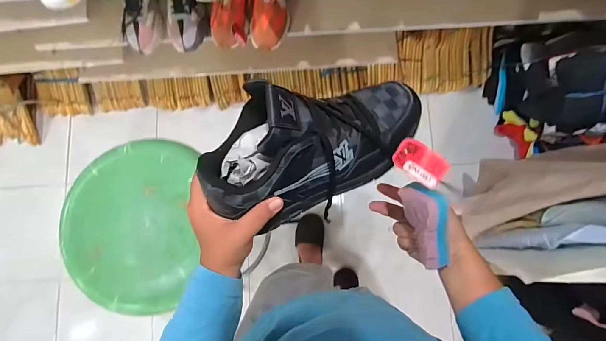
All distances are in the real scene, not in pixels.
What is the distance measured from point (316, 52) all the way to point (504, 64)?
77.0 cm

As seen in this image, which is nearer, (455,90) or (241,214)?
(241,214)

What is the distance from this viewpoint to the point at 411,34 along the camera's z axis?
130.1cm

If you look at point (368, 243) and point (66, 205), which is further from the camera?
point (368, 243)

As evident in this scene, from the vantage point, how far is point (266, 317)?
0.565 metres

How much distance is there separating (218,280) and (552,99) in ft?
4.203

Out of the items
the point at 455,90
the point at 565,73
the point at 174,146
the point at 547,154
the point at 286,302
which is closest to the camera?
the point at 286,302

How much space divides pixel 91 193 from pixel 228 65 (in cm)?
66.4

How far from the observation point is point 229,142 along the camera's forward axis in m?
0.357

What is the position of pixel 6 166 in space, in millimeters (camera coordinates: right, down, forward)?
(-1333, -15, 1463)

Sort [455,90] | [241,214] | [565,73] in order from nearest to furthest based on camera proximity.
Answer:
[241,214], [565,73], [455,90]

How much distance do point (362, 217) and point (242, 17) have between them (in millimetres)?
860

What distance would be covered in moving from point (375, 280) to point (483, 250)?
1.447 ft

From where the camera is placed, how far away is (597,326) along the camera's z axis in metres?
0.686

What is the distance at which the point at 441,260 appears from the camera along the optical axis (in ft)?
1.379

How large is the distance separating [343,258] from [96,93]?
51.40 inches

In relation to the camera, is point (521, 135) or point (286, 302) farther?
point (521, 135)

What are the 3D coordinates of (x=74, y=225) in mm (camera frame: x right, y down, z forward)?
(-434, 104, 616)

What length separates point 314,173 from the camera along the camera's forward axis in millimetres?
342

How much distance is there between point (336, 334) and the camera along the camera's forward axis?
1.158 feet

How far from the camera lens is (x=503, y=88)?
4.309 feet

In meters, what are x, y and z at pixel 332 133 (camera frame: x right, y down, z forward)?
(0.031, -0.038, 0.342)

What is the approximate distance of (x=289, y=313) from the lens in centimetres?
52.8
